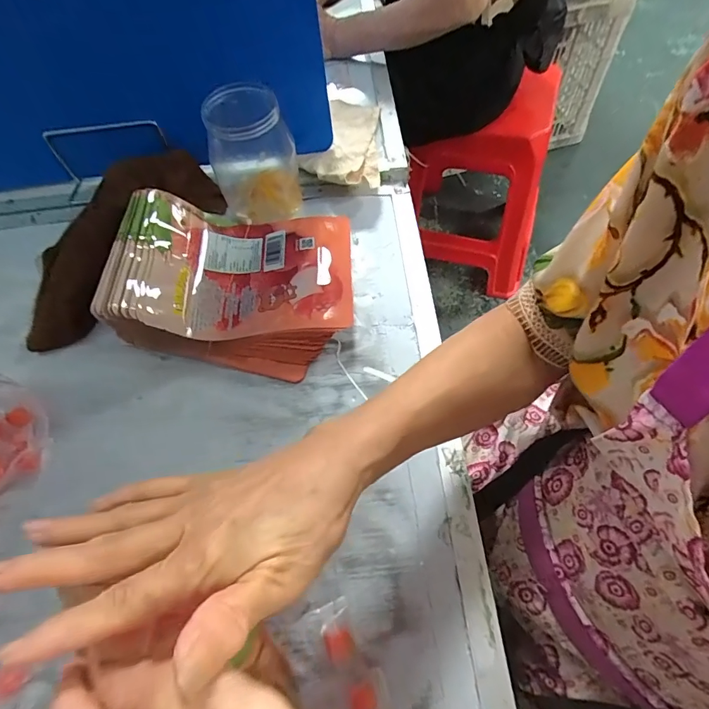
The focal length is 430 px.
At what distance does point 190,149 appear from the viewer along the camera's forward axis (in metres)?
0.60

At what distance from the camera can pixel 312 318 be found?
430mm

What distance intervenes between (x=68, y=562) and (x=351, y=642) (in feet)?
0.74

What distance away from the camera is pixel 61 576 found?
195 mm

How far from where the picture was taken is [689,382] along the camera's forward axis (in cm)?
20.4

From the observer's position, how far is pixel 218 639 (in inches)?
6.25

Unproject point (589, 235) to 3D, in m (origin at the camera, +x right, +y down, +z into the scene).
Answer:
(0.146, -0.074, 0.267)

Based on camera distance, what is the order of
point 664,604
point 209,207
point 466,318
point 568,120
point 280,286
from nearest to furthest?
1. point 664,604
2. point 280,286
3. point 209,207
4. point 466,318
5. point 568,120

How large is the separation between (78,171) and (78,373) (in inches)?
12.70

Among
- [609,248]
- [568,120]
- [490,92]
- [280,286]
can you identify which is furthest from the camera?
[568,120]

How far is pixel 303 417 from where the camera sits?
424mm

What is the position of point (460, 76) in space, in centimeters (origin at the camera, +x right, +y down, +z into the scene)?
(19.4, -50.8, 78.1)

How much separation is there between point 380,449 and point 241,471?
0.08 meters

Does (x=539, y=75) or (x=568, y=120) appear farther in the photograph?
(x=568, y=120)

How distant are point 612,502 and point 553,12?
0.87m

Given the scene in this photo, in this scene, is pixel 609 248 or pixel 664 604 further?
pixel 664 604

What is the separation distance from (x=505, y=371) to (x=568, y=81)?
56.86 inches

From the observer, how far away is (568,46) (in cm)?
119.9

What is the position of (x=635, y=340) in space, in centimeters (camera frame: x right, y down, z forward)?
(16.6, -0.8, 25.2)

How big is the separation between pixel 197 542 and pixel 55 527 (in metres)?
0.09

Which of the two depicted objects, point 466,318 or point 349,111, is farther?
point 466,318

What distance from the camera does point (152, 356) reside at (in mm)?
464

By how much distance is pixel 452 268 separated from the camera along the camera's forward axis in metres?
1.28
